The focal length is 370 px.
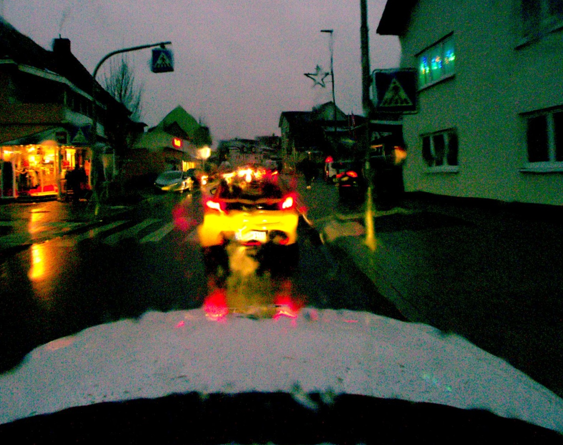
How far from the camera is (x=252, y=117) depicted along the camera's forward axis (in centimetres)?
591

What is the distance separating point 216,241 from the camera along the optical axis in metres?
6.16

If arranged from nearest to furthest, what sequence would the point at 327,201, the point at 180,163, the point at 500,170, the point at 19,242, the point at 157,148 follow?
1. the point at 19,242
2. the point at 500,170
3. the point at 327,201
4. the point at 157,148
5. the point at 180,163

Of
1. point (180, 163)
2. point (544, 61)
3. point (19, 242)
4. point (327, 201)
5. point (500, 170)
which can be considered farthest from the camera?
point (180, 163)

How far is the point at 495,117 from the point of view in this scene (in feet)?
30.6

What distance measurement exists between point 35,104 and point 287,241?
17952 mm

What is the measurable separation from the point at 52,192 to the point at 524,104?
21717 millimetres

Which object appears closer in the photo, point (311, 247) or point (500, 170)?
point (311, 247)

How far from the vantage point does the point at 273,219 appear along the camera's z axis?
6255mm

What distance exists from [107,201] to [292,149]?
176 ft

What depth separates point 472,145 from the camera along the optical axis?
10368 millimetres

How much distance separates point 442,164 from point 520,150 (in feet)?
12.3

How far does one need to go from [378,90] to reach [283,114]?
73.1 m

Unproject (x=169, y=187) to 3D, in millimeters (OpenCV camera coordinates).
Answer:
(-7189, -2175, 23142)

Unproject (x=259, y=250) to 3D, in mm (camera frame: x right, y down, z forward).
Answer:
(-369, 422, 6151)

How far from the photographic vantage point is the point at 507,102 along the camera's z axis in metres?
8.96

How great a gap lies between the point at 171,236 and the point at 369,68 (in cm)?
543

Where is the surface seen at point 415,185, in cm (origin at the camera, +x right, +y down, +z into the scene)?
(470, -135, 1373)

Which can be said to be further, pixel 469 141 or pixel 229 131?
pixel 469 141

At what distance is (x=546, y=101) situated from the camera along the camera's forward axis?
311 inches

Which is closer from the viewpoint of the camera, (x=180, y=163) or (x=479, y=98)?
(x=479, y=98)

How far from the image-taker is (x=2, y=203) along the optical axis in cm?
1690

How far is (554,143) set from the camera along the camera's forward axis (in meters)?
7.97
